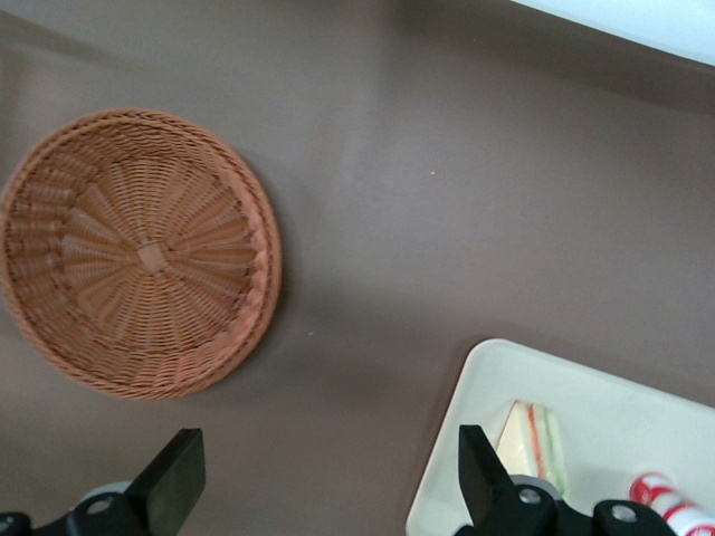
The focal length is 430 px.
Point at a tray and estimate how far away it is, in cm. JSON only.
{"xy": [625, 408], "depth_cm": 48.2}
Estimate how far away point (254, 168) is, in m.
0.476
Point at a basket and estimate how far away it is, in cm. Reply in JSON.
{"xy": [140, 251], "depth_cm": 47.8}
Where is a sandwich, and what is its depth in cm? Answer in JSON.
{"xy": [537, 441], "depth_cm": 48.6}
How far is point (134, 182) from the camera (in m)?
0.472
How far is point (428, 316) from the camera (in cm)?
48.4
